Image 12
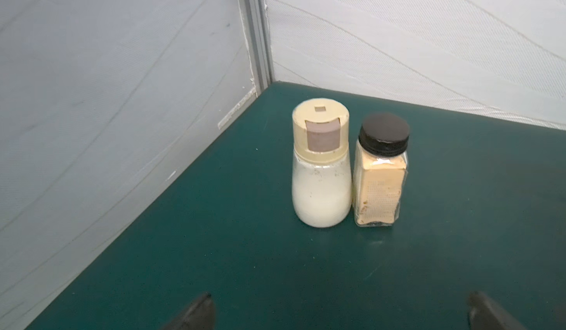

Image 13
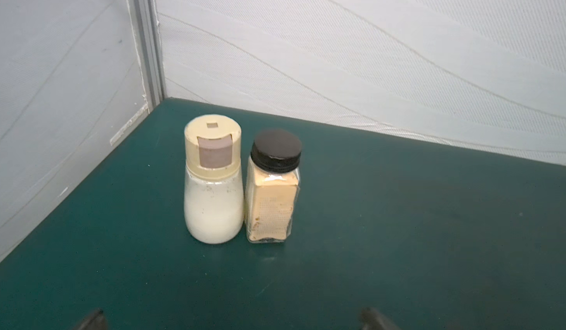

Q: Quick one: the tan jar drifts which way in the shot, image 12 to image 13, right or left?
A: left
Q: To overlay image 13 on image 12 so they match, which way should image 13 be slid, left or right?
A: right
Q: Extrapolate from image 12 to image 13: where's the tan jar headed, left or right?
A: left
